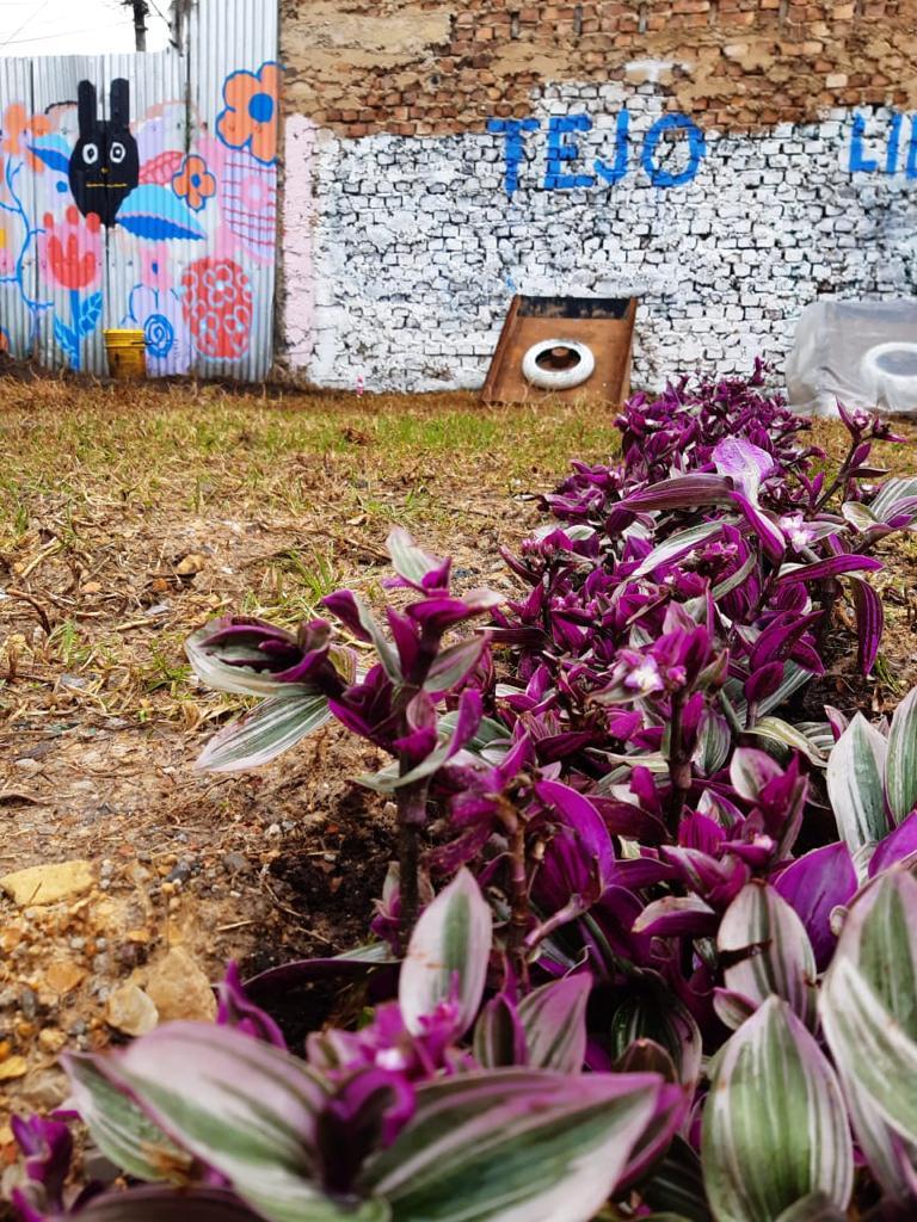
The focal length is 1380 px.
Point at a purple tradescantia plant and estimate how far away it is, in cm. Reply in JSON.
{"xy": [349, 695], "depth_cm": 63.6}
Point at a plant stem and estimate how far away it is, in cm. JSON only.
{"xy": [517, 899], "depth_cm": 61.6}
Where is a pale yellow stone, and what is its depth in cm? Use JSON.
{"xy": [177, 986], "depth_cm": 66.7}
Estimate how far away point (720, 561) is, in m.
0.741
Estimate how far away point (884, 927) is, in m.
0.592
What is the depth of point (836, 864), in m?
0.640
